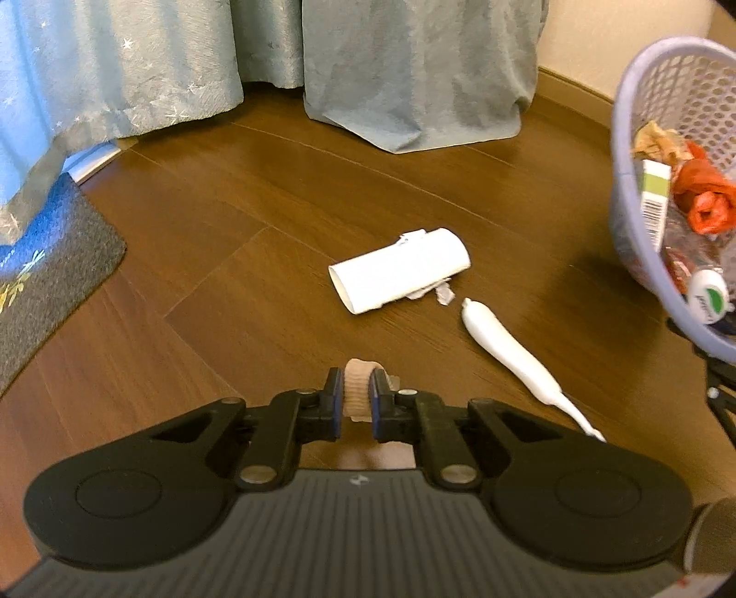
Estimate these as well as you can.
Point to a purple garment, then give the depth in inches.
I don't see the purple garment anywhere in the frame.
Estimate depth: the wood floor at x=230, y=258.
Roughly 12.2 inches
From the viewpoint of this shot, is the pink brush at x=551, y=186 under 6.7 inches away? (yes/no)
The camera can't see the pink brush from here.
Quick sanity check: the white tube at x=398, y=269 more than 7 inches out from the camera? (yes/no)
Yes
